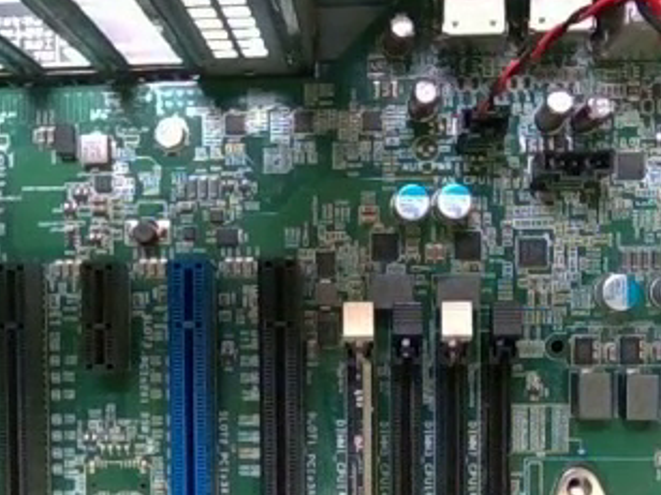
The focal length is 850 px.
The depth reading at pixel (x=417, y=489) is 19 cm.
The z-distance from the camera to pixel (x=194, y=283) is 19 cm.
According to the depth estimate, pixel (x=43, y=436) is 20 cm from the camera.
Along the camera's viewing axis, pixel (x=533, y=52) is 16 cm out.
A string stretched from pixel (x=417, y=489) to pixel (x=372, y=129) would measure 8 cm.
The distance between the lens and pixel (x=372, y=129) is 20 cm.
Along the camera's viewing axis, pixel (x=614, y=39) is 18 cm out.
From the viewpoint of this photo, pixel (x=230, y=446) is 19 cm away.
